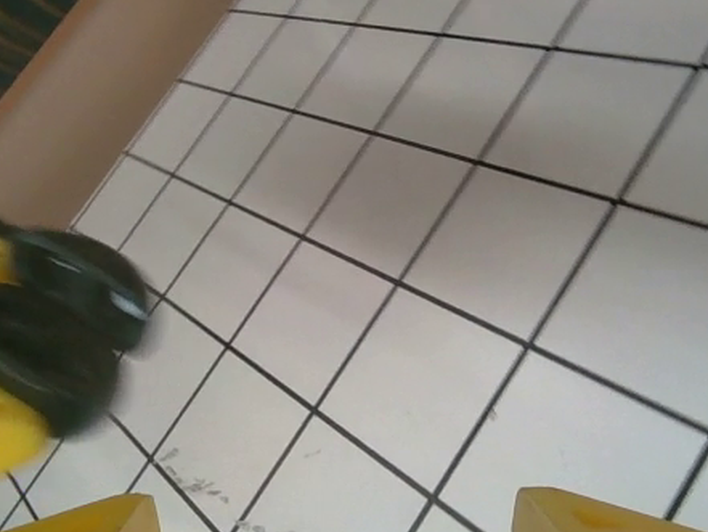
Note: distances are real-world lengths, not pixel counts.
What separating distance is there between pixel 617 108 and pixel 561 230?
0.298ft

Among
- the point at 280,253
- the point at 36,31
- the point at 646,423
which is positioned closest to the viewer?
the point at 646,423

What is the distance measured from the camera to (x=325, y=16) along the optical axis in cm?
61.7

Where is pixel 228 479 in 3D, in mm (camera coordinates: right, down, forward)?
(-83, 142, 413)

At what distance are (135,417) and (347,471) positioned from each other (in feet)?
0.65

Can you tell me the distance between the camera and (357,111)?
52.8 cm

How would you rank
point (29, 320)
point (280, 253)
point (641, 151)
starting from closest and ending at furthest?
point (29, 320) < point (641, 151) < point (280, 253)

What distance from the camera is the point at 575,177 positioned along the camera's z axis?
0.40 m

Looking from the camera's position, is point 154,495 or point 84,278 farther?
point 154,495

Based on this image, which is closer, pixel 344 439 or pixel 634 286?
pixel 634 286

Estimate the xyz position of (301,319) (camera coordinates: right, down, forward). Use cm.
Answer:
(-3.8, 3.8, 45.1)

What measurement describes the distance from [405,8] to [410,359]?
0.33 meters

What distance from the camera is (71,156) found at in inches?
27.79

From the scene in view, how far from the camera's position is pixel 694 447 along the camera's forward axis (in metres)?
0.30

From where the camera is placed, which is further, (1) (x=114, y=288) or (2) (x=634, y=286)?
(2) (x=634, y=286)

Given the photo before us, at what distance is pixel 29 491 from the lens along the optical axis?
19.76 inches

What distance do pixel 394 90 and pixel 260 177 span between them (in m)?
0.13

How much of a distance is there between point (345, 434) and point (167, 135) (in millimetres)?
405

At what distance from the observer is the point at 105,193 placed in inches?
26.13

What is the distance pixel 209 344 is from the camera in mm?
482

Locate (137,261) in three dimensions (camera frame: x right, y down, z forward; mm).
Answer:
(-201, -4, 579)

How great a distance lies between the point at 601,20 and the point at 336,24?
0.815ft

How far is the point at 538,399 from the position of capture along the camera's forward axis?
34.4cm
